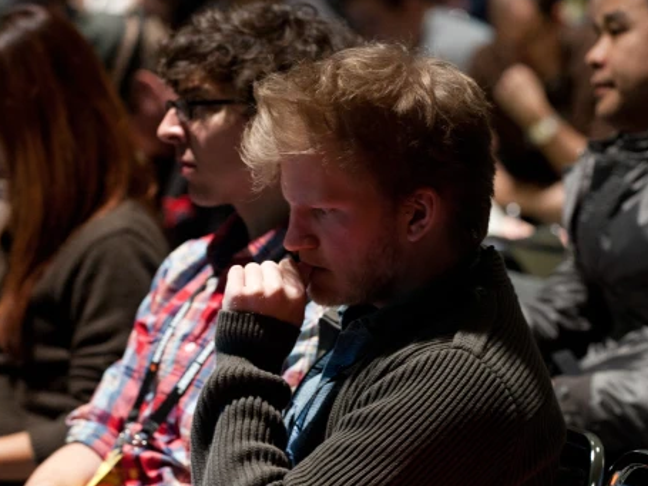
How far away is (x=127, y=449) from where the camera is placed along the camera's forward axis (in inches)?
185

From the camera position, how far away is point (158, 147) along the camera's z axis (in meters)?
8.10

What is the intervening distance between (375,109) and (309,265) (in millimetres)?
351

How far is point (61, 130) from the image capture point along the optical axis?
5.70m

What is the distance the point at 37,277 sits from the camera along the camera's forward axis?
5.57 meters

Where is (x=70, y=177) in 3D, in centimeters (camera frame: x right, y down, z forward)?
(-55, -14, 568)

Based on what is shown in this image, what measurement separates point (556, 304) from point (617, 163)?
1.30 ft

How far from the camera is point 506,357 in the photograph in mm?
3434

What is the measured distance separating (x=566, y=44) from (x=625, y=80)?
496 centimetres

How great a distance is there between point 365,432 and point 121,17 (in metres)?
6.41

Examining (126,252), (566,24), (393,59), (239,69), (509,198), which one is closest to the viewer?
(393,59)

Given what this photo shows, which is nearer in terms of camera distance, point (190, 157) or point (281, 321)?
point (281, 321)

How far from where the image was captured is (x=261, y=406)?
11.7 feet

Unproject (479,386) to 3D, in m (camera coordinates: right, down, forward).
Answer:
(0.20, 0.18, 3.32)

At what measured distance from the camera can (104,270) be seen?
545cm

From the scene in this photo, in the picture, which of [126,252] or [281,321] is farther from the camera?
[126,252]

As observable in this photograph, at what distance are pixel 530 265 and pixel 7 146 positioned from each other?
195 centimetres

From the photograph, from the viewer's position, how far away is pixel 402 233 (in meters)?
3.59

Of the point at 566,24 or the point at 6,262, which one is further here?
the point at 566,24

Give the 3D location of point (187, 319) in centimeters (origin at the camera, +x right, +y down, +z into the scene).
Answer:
(-25, 14, 474)

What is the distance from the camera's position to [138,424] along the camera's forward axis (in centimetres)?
476

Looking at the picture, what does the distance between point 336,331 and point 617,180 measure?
1654mm

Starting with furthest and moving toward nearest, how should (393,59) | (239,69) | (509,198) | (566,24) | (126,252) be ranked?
(566,24) → (509,198) → (126,252) → (239,69) → (393,59)
